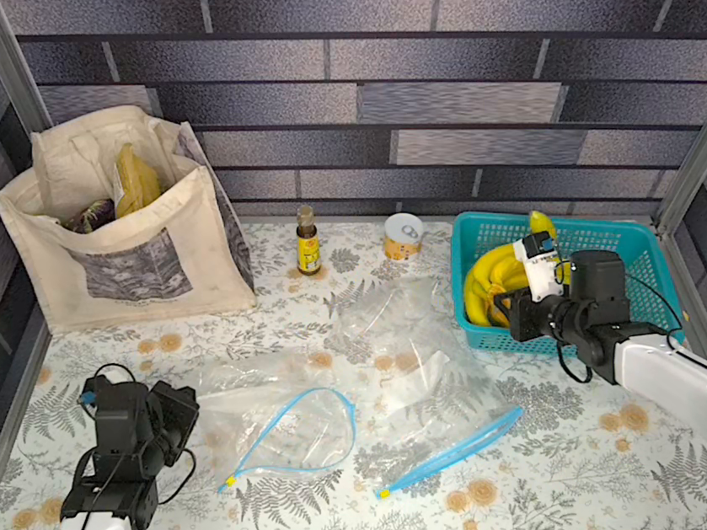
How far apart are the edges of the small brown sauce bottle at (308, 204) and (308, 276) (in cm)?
15.1
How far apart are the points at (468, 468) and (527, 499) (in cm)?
9.2
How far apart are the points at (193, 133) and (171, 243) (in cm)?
18.7
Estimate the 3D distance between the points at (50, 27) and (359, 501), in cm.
86.3
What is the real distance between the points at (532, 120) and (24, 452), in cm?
100.7
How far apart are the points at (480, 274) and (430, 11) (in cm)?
41.9
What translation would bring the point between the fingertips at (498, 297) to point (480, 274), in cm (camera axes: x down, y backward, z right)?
-3.5, -3.3, -2.0
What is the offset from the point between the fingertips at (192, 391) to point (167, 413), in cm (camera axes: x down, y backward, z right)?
0.8, 10.4, -0.6
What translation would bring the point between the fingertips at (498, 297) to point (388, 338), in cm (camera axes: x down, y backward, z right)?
7.4, -10.0, -16.4
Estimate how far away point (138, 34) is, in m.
0.969
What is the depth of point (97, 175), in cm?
102.9
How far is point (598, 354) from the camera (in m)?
0.701
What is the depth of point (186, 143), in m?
0.968
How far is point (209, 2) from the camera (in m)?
0.930
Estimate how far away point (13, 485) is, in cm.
89.4
